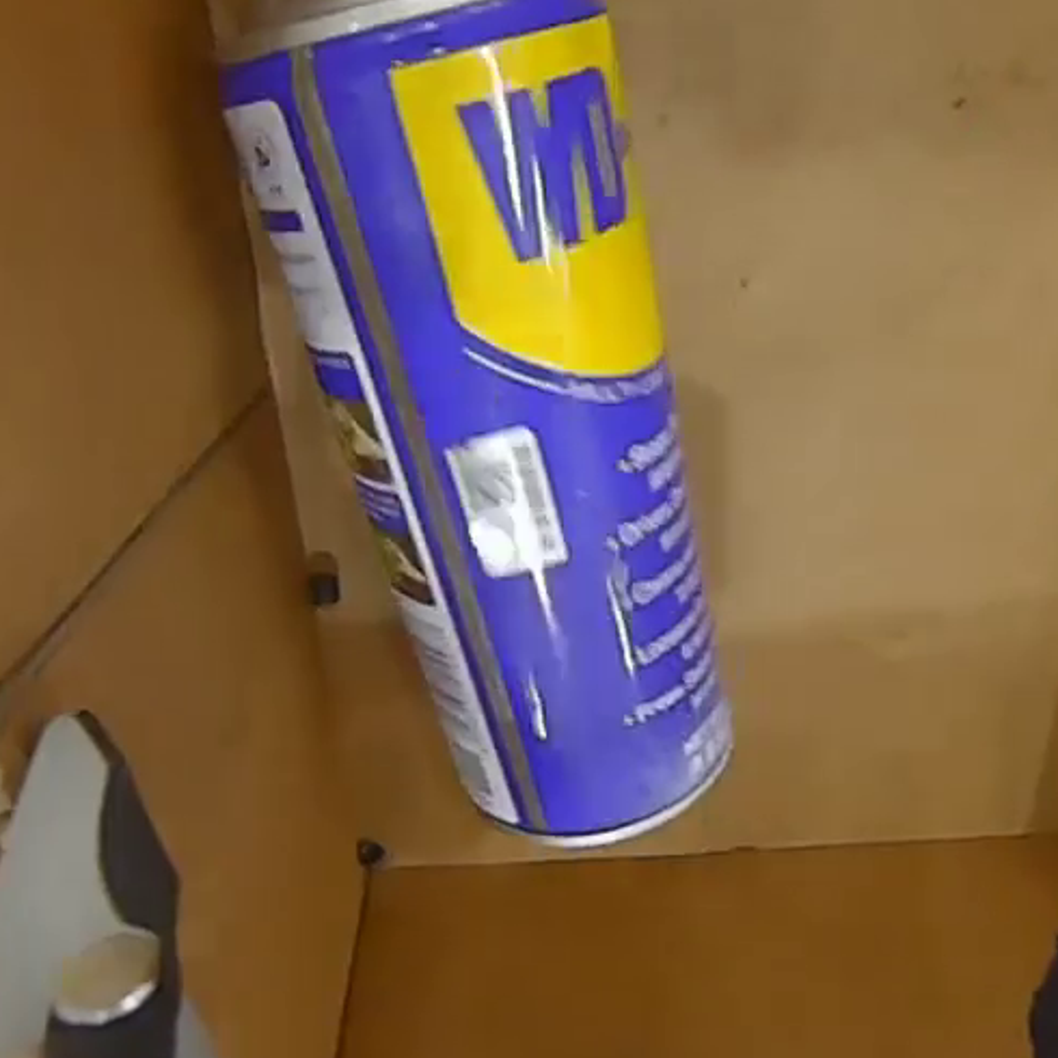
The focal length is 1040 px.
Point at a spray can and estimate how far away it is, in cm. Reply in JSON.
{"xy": [422, 70], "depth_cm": 14.8}
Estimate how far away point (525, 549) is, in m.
0.19
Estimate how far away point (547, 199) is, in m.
0.16
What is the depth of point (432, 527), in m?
0.19
